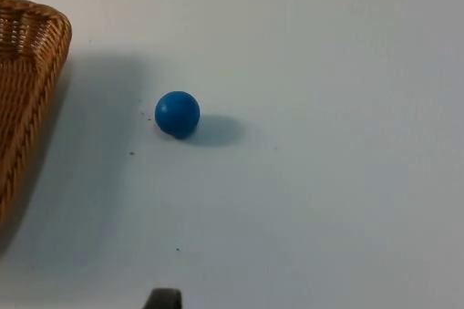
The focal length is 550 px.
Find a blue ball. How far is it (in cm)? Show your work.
Position in the image: (177, 108)
Edge pixels: (167, 133), (188, 93)
Apparent size = √((188 - 167)² + (133 - 93)²) = 45 px
Physical size ≈ 4.2 cm
Distance = focal length × physical size / apparent size = 550 × 4.2 / 45 = 51.3 cm
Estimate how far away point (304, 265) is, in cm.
42.7
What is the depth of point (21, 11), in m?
0.565
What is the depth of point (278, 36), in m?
0.618
